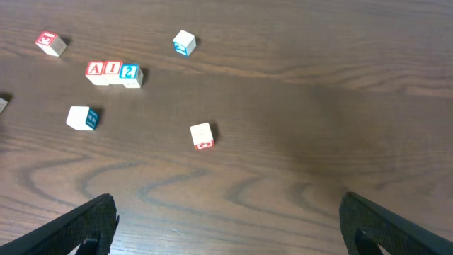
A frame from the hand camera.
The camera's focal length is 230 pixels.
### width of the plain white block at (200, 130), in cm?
about 3.0 centimetres

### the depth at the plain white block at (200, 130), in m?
about 0.357 metres

